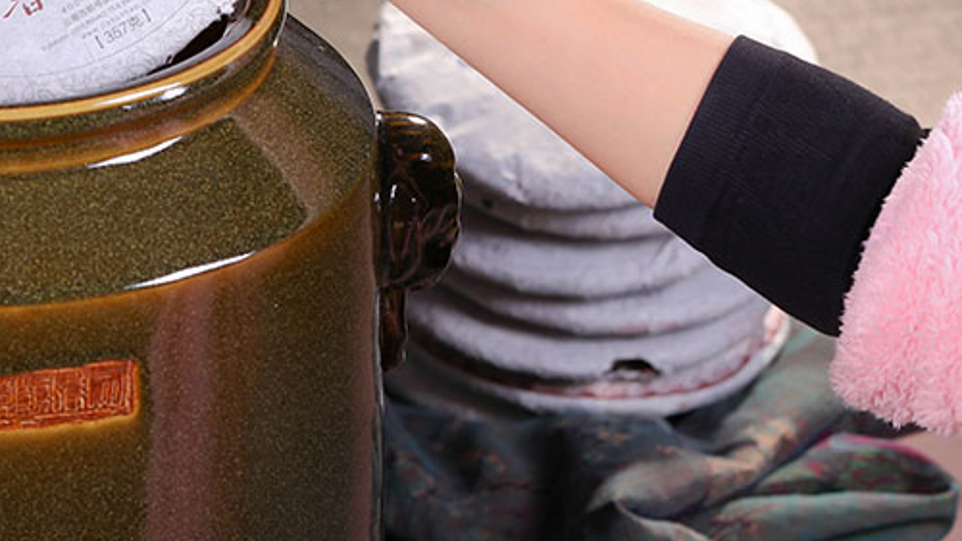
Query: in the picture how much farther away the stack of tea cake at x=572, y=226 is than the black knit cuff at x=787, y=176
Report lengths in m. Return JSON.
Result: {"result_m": 0.37}
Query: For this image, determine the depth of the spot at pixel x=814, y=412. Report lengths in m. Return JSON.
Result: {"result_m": 1.93}
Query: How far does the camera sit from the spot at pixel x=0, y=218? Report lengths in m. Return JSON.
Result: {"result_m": 1.31}
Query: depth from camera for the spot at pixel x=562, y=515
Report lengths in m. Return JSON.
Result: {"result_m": 1.86}
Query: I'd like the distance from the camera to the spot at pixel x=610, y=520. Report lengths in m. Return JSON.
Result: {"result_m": 1.82}
